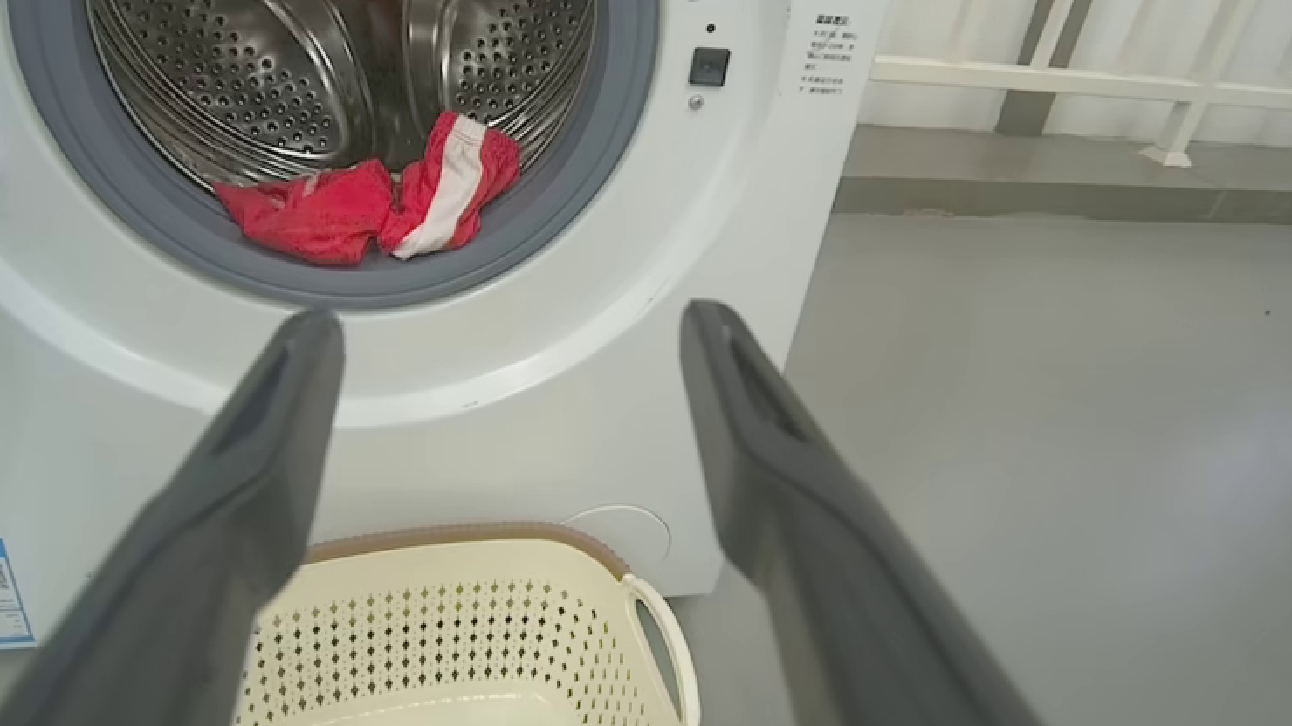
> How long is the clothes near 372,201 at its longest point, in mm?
About 92 mm, I think.
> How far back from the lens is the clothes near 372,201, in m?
That's 0.546 m.
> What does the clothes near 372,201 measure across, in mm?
It's about 56 mm across.
